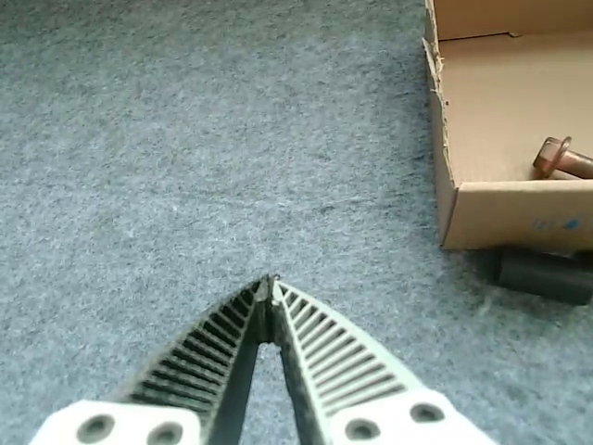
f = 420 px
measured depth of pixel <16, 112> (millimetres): 328
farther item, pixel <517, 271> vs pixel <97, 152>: pixel <97, 152>
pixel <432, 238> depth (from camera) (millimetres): 202
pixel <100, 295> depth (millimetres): 224
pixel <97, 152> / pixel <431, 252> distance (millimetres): 224
